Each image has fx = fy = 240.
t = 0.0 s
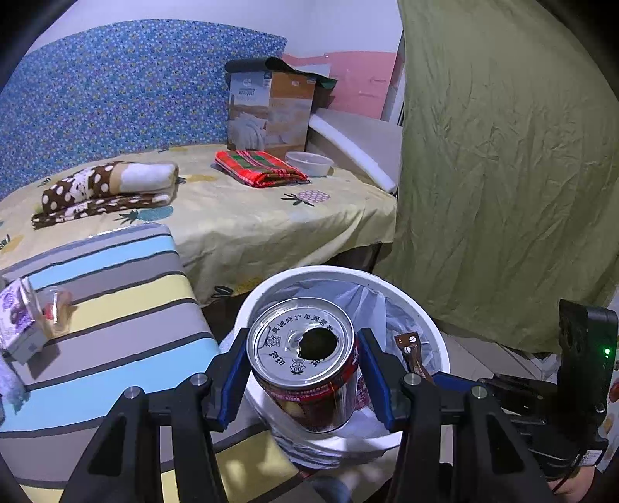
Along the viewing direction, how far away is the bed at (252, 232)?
The range from the camera to the bed at (252, 232) is 0.562 meters.
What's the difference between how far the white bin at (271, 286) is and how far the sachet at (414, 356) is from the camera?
The depth of the white bin at (271, 286) exceeds that of the sachet at (414, 356) by 0.086 meters.
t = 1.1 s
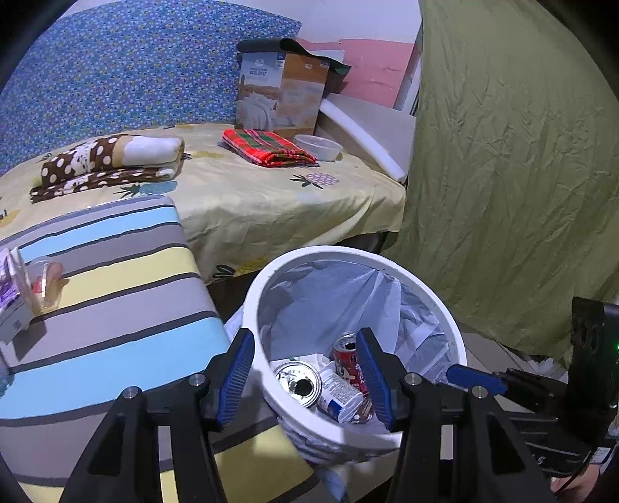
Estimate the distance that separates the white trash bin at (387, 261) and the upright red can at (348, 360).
The distance of the white trash bin at (387, 261) from the upright red can at (348, 360) is about 0.140 meters.
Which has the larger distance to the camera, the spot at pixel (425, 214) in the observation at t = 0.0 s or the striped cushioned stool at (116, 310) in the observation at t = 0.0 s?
Depth comparison of the spot at pixel (425, 214) in the observation at t = 0.0 s and the striped cushioned stool at (116, 310) in the observation at t = 0.0 s: the farther is the spot at pixel (425, 214) in the observation at t = 0.0 s.
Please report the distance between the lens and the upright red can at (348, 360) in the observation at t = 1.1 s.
From the lens, the upright red can at (348, 360) in the observation at t = 1.1 s is about 0.287 meters away.
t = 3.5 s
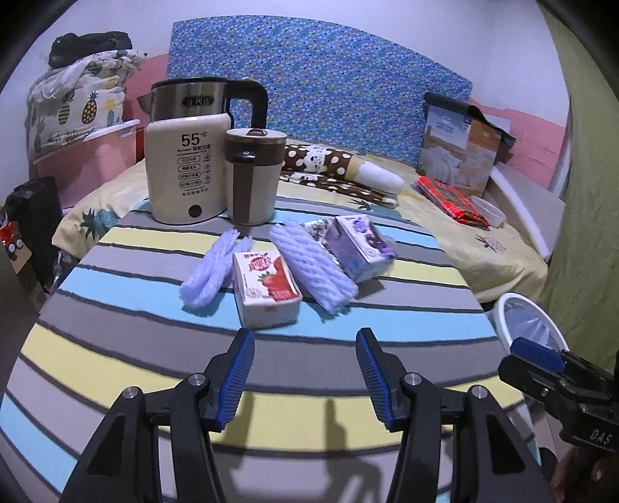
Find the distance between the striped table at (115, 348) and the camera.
From the lens, the striped table at (115, 348) is about 0.153 meters away.
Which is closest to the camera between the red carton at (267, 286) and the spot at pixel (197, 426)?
For the red carton at (267, 286) versus the spot at pixel (197, 426), closer to the camera is the spot at pixel (197, 426).
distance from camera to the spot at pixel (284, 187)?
The spot at pixel (284, 187) lies at roughly 0.682 meters from the camera.
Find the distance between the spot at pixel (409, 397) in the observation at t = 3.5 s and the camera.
The scene depth at the spot at pixel (409, 397) in the observation at t = 3.5 s is 0.069 meters.
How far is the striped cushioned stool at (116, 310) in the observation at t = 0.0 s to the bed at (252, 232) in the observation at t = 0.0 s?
The striped cushioned stool at (116, 310) in the observation at t = 0.0 s and the bed at (252, 232) in the observation at t = 0.0 s are 0.396 meters apart.
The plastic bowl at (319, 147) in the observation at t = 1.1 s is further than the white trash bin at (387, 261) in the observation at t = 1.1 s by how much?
The camera's distance to the plastic bowl at (319, 147) in the observation at t = 1.1 s is greater than its distance to the white trash bin at (387, 261) in the observation at t = 1.1 s by 0.641 meters.
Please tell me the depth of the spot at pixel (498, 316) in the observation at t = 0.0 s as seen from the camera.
The spot at pixel (498, 316) in the observation at t = 0.0 s has a depth from the camera of 0.834 meters.
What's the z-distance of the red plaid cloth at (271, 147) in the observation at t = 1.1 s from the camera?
The estimated depth of the red plaid cloth at (271, 147) in the observation at t = 1.1 s from the camera is 0.746 meters.
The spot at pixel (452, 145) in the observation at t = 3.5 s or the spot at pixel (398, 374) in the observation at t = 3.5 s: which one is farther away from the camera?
Of the spot at pixel (452, 145) in the observation at t = 3.5 s and the spot at pixel (398, 374) in the observation at t = 3.5 s, the one with the larger depth is the spot at pixel (452, 145) in the observation at t = 3.5 s.
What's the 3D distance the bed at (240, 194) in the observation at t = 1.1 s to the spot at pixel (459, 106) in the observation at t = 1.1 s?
The 3D distance between the bed at (240, 194) in the observation at t = 1.1 s and the spot at pixel (459, 106) in the observation at t = 1.1 s comes to 0.902 meters.
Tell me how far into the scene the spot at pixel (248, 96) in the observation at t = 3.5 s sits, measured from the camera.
The depth of the spot at pixel (248, 96) in the observation at t = 3.5 s is 0.296 meters.
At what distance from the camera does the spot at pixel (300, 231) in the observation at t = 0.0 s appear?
From the lens, the spot at pixel (300, 231) in the observation at t = 0.0 s is about 0.646 meters away.
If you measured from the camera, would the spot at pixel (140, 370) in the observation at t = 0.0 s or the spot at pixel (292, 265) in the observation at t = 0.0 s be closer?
Of the spot at pixel (292, 265) in the observation at t = 0.0 s and the spot at pixel (140, 370) in the observation at t = 0.0 s, the one nearer the lens is the spot at pixel (140, 370) in the observation at t = 0.0 s.
